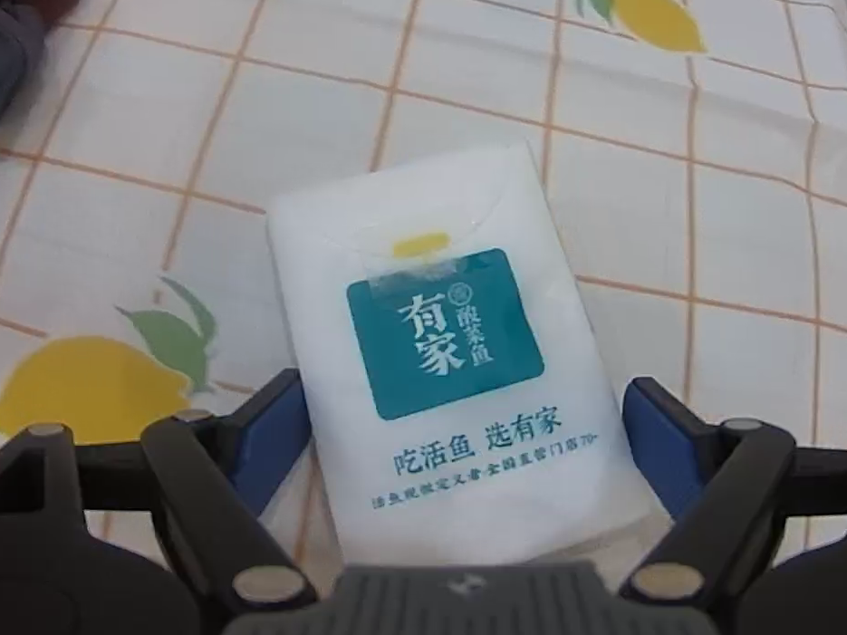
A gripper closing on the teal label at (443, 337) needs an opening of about 33 millimetres.
